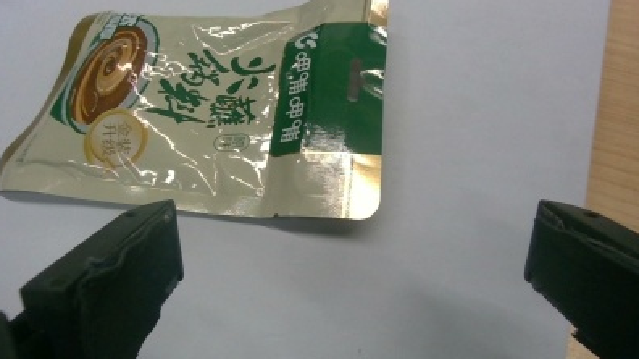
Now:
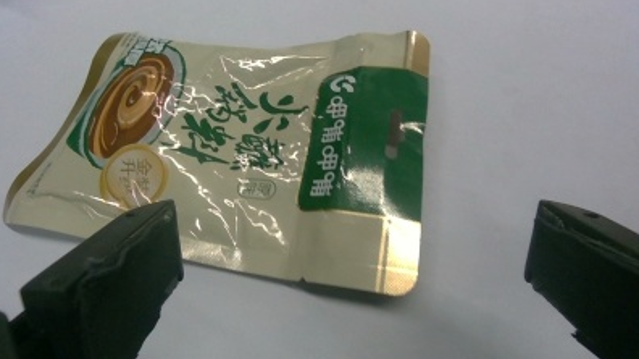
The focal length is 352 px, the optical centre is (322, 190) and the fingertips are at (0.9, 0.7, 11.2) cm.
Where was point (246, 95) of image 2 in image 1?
[218, 61]
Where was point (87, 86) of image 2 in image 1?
[67, 63]
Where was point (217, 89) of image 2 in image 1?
[189, 56]
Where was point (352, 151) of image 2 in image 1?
[317, 99]
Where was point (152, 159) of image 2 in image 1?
[132, 121]
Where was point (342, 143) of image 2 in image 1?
[308, 92]
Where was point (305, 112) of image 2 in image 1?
[273, 70]
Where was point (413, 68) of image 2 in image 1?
[372, 21]
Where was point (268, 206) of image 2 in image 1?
[243, 156]
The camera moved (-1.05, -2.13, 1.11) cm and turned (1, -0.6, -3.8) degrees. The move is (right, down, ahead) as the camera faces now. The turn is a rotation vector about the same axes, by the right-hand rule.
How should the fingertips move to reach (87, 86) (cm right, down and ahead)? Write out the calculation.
In image 1: (67, 63)
Lens distortion: small
Corrected for the turn = (67, 63) rotated by (-1, 0.6, 3.8) degrees = (83, 55)
Shift in y = 55 - 86 = -31 px
Pixels from centre = 55 - 190 = -135 px
Depth = (focal length * move down - pixels from centre * move ahead) / shift = (352 * (-2.13) - (-135) * 1.11) / (-31) = (-749.76 - (-149.85)) / (-31) = -599.91 / (-31) = 19.4 cm
Right of the camera: about -13.1 cm
Down from the camera: about -5.8 cm
Offset = (right, down, depth) - fingertips = (-13.1, -5.8, 19.4) - (0.9, 0.7, 11.2) = (-14.0, -6.5, 8.2) cm
If I closed now, would that point be between the fingertips? no
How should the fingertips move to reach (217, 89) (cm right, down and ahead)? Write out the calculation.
In image 1: (189, 56)
Lens distortion: small
Corrected for the turn = (189, 56) rotated by (-1, 0.6, 3.8) degrees = (203, 55)
Shift in y = 55 - 89 = -34 px
Pixels from centre = 55 - 190 = -135 px
Depth = (focal length * move down - pixels from centre * move ahead) / shift = (352 * (-2.13) - (-135) * 1.11) / (-34) = (-749.76 - (-149.85)) / (-34) = -599.91 / (-34) = 17.6 cm
Right of the camera = (x - centre x) * depth / focal length = (217 - 322) * 17.6 / 352 = -5.3 cm
Down from the camera = (y - centre y) * depth / focal length = (89 - 190) * 17.6 / 352 = -5.1 cm
Offset = (right, down, depth) - fingertips = (-5.3, -5.1, 17.6) - (0.9, 0.7, 11.2) = (-6.2, -5.8, 6.4) cm
If I closed now, would that point be between the fingertips? no
